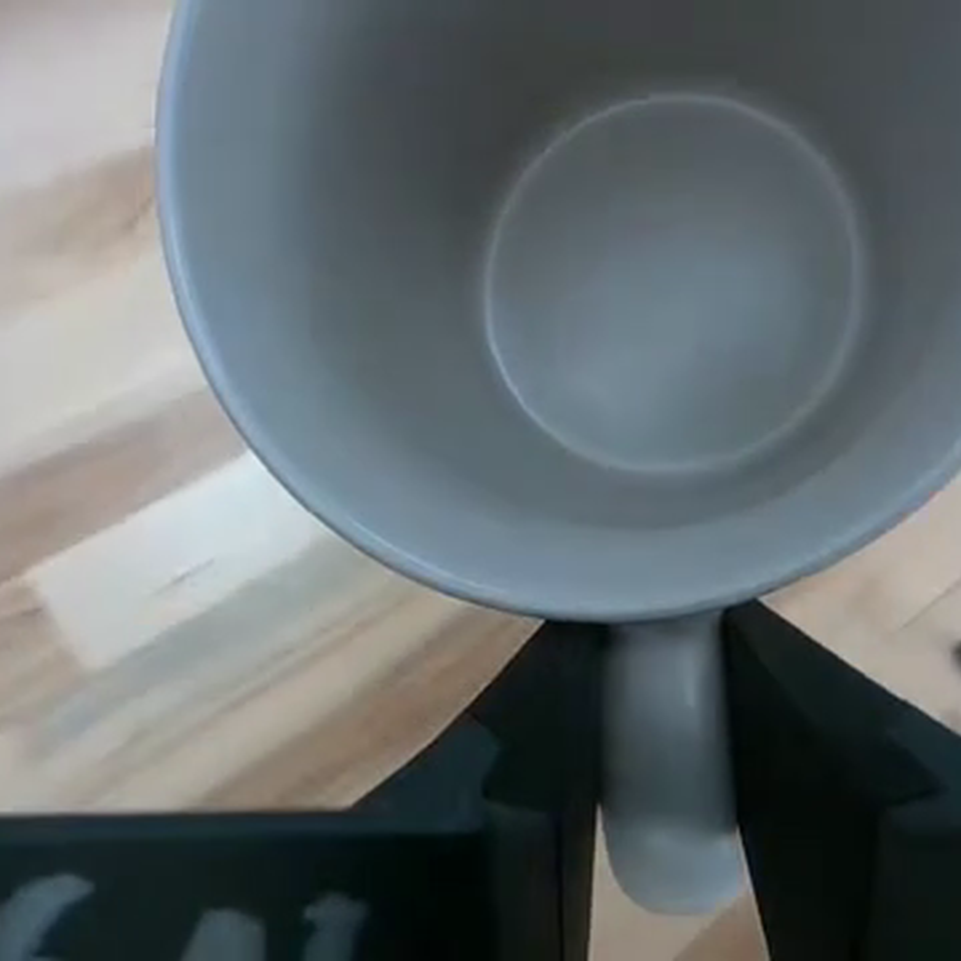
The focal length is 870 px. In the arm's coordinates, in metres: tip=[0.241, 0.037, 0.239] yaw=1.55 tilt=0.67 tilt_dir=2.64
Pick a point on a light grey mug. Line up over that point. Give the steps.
Light grey mug: pixel (633, 257)
Where the gripper would land: (381, 678)
Error right in the picture: about 0.000 m
Error up in the picture: about 0.054 m
Picture right, in the arm's axes = (cos(yaw), sin(yaw)) = (cos(1.55), sin(1.55)) = (0.021, 1.000)
Picture up, in the arm's axes = (-sin(yaw), cos(yaw)) = (-1.000, 0.021)
Move = error right * picture right + error up * picture up = 0.000 * (0.021, 1.000) + 0.054 * (-1.000, 0.021) = (-0.054, 0.001) m
Goal = tip + move = (0.241, 0.037) + (-0.054, 0.001) = (0.187, 0.038) m
Distance to move = sqrt((-0.054)^2 + 0.001^2) = 0.054 m
Already lined up (within 0.02 m)? 0.054 >= 0.02, so no
